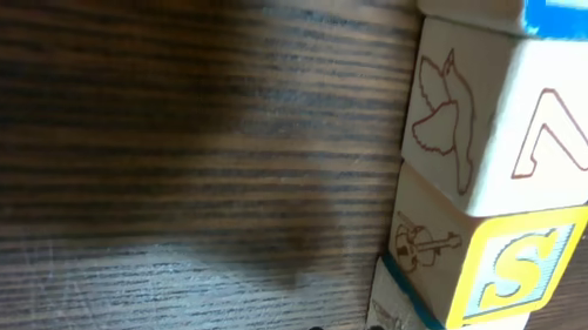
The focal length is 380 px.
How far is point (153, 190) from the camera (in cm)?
7.8
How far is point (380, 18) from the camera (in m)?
0.074
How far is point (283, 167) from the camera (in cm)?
8.4
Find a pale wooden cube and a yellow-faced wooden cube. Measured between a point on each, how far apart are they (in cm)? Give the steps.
Pale wooden cube: pixel (522, 103), depth ≈ 5.9 cm
Yellow-faced wooden cube: pixel (484, 264), depth ≈ 7.6 cm
Gap across the image ≈ 2.7 cm
Depth gap = 7.6 − 5.9 = 1.7 cm
Straight-line distance = √(gap across the image² + depth gap²) = √(2.7² + 1.7²) = 3.2 cm
